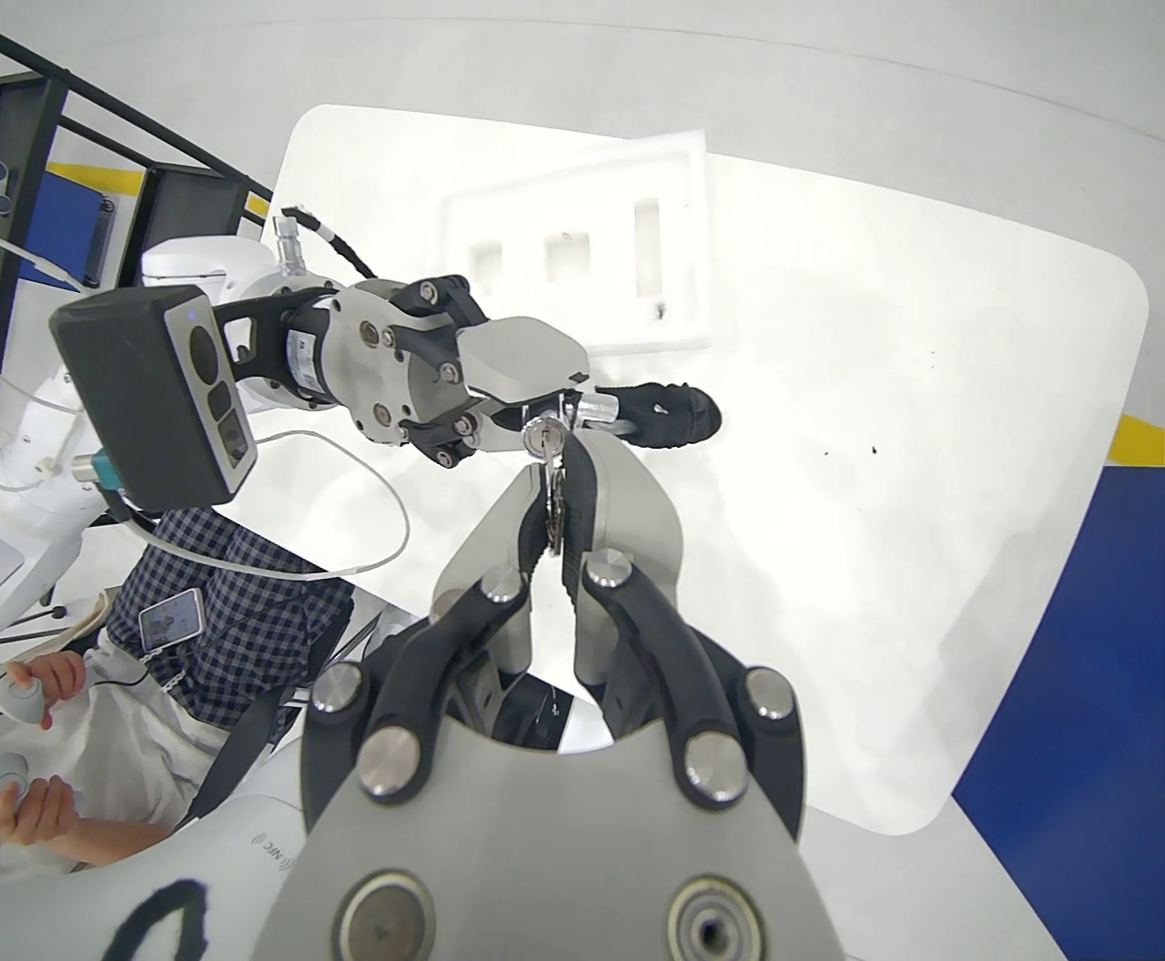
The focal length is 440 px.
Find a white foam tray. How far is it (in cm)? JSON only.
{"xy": [678, 273], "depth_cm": 43.0}
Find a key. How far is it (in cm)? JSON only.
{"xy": [552, 510], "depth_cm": 12.0}
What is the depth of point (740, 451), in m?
0.445
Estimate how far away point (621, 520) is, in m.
0.100
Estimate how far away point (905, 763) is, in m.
0.408
